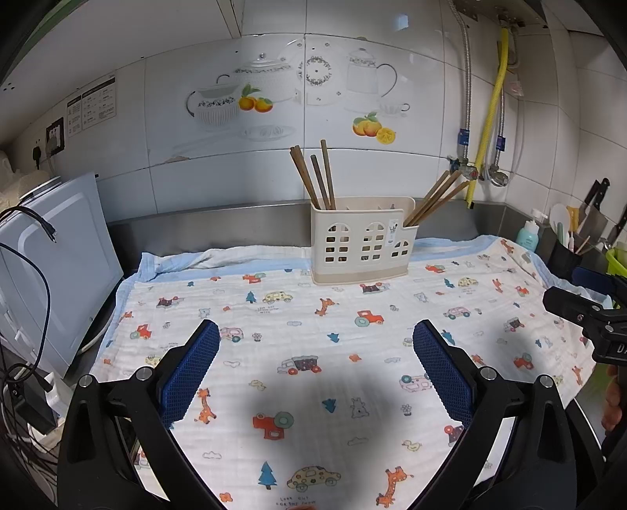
Input: I need to know: is the surface at <433, 121> nearer the camera than the cloth @ <392, 337> is? Answer yes or no.
Output: No
Input: What's the camera depth reading for the surface at <439, 94>, in cm?
Output: 42.0 centimeters
Input: Estimate the true distance between the surface at <112, 203> and the surface at <120, 212>. Measure in cm.
Output: 3.1 centimeters
Input: How much extra distance from the camera does the surface at <454, 122> have compared with the surface at <274, 378>, in cm?
Output: 19.3 centimeters
Input: How far is the surface at <381, 216> from where the picture was taken, in cm?
Output: 37.5 centimeters
